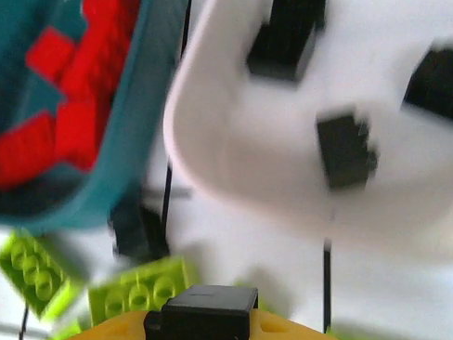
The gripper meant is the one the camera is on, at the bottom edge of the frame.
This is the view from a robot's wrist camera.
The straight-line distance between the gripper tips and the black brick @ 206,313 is 2 centimeters.
